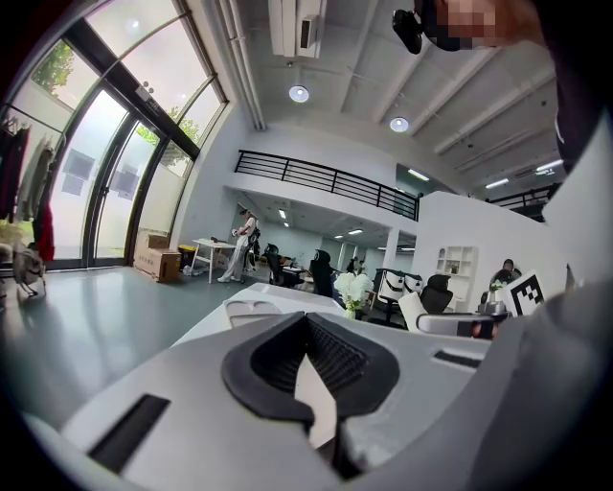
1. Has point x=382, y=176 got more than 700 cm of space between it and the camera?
Nope.
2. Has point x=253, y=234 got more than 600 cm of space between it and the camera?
Nope.
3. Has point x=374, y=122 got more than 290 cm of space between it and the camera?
Yep.
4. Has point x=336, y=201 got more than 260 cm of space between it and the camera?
Yep.
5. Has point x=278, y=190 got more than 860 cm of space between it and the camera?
Nope.
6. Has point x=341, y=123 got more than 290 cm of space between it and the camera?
Yep.
